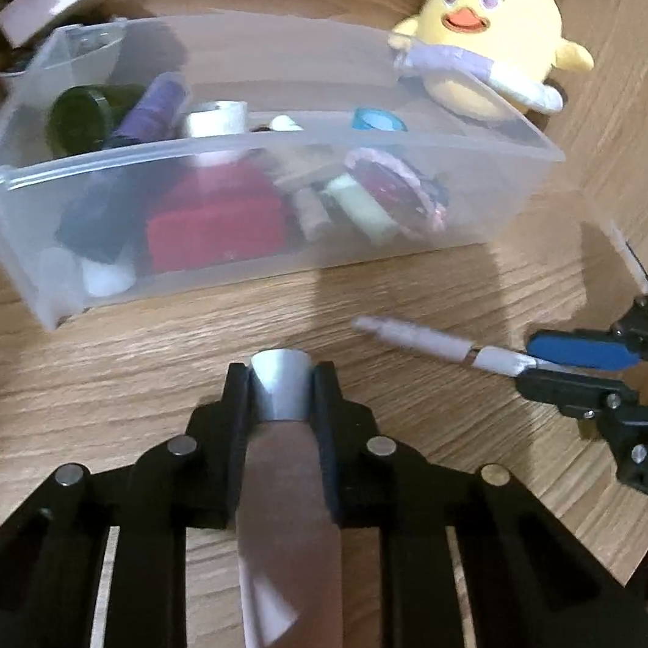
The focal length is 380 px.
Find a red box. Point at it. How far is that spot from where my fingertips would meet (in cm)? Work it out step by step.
Where the fingertips would meet: at (282, 378), depth ≈ 13.1 cm
Red box: at (220, 215), depth ≈ 12.3 cm
Forward = object depth − fingertip depth = 12.3 − 13.1 = -0.8 cm
Right of the fingertips ≈ -2.0 cm
Down from the fingertips ≈ -5.7 cm
Distance = √(forward² + right² + down²) = √((-0.8)² + (-2.0)² + (-5.7)²) = 6.1 cm
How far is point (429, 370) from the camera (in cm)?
15.0
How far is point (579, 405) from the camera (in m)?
0.115
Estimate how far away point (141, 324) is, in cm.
14.4
